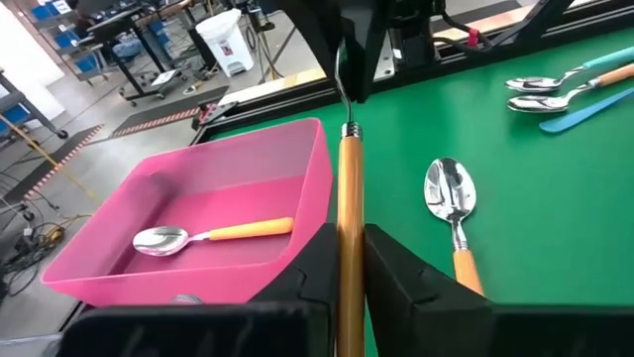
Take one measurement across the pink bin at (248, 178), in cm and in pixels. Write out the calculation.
Real size ≈ 26.6 cm
Opposite edges: (51, 264), (329, 197)
Size in the image = √((329 − 51)² + (264 − 197)²) = 286 px
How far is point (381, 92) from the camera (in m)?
0.467
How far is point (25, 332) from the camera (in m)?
1.647
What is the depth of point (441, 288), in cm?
6.4
